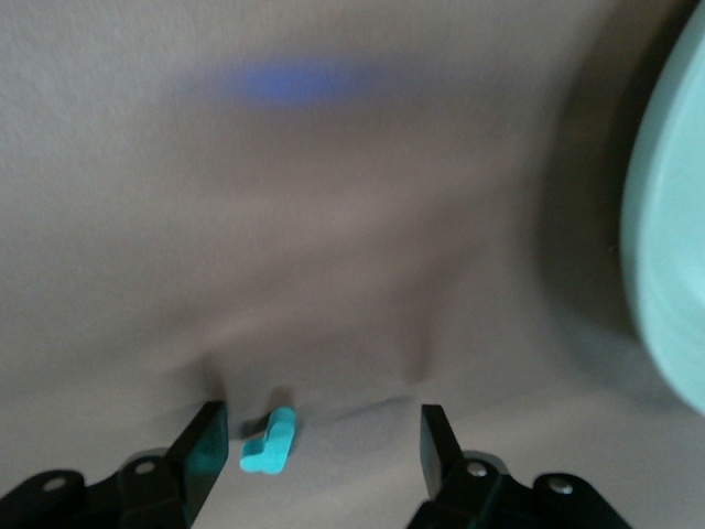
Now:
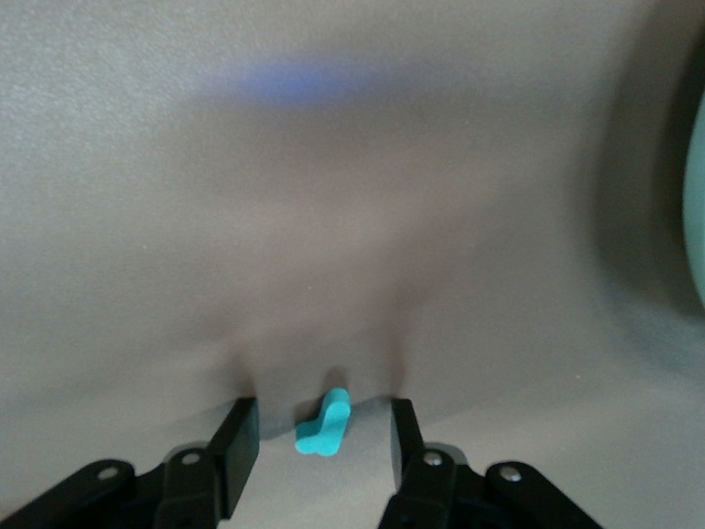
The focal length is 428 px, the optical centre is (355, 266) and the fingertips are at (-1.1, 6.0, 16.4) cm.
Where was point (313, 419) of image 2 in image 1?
[258, 437]
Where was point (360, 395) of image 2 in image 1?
[306, 413]
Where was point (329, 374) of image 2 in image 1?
[274, 394]
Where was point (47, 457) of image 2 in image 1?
out of view
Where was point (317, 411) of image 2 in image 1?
[263, 430]
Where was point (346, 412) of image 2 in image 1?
[290, 432]
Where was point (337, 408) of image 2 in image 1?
[282, 427]
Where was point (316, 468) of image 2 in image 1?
[263, 485]
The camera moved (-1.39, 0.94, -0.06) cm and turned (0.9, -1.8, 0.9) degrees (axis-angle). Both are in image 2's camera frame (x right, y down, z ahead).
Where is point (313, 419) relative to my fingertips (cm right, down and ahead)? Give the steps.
Match in image 1: (258, 437)
Lens distortion: small
Without the rotation = (258, 437) rotated by (-0.9, 1.8, -0.9) degrees = (274, 445)
Shift in x = 274 - 313 = -39 px
Pixels from centre = 274 - 355 = -81 px
Depth = (focal length * move right - pixels from centre * move ahead) / shift = (428 * (-1.39) - (-81) * (-0.06)) / (-39) = (-594.92 - 4.86) / (-39) = -599.78 / (-39) = 15.4 cm
Right of the camera = (x - centre x) * depth / focal length = (313 - 355) * 15.4 / 428 = -1.5 cm
Down from the camera = (y - centre y) * depth / focal length = (419 - 266) * 15.4 / 428 = 5.5 cm
Offset = (right, down, depth) - fingertips = (-1.5, 5.5, 15.4) - (-1.1, 6.0, 16.4) = (-0.4, -0.5, -1.0) cm
Between the fingers? yes
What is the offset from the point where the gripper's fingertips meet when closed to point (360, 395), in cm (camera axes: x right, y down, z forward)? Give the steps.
Match in image 1: (306, 413)
Lens distortion: small
Without the rotation = (306, 413) rotated by (-0.9, 1.8, -0.9) degrees = (322, 421)
Shift in x = 322 - 360 = -38 px
Pixels from centre = 322 - 355 = -33 px
Depth = (focal length * move right - pixels from centre * move ahead) / shift = (428 * (-1.39) - (-33) * (-0.06)) / (-38) = (-594.92 - 1.98) / (-38) = -596.9 / (-38) = 15.7 cm
Right of the camera = (x - centre x) * depth / focal length = (360 - 355) * 15.7 / 428 = 0.2 cm
Down from the camera = (y - centre y) * depth / focal length = (395 - 266) * 15.7 / 428 = 4.7 cm
Offset = (right, down, depth) - fingertips = (0.2, 4.7, 15.7) - (-1.1, 6.0, 16.4) = (1.3, -1.3, -0.7) cm
Between the fingers? maybe
